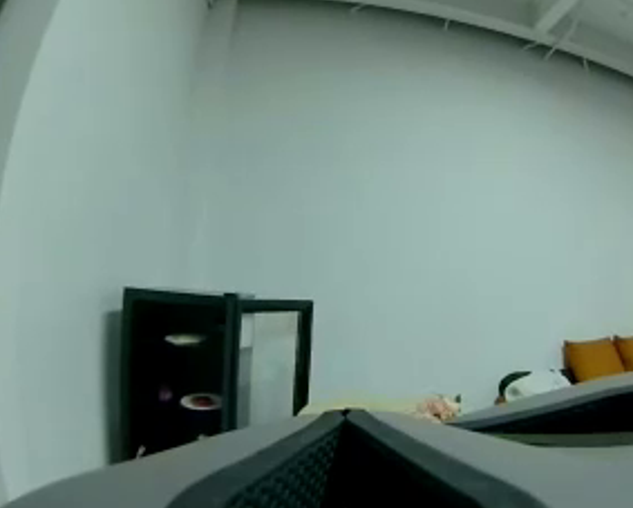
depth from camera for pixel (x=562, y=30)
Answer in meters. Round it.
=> 1.70 meters
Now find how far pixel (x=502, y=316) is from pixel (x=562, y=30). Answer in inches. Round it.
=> 79 inches
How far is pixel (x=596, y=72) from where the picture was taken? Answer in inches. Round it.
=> 74 inches
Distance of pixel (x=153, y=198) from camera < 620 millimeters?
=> no
